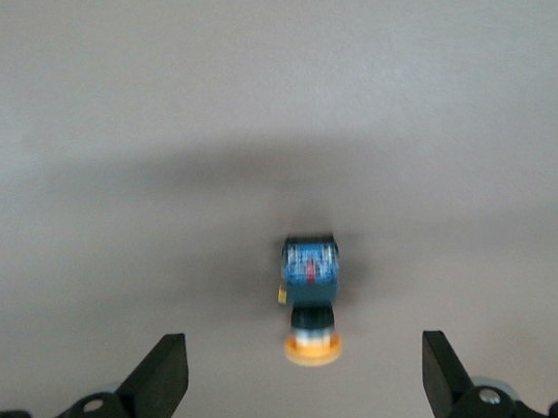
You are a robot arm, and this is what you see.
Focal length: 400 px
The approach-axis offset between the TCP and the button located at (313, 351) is 3.5 inches.
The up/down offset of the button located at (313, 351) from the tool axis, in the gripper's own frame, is 2.1 inches down.
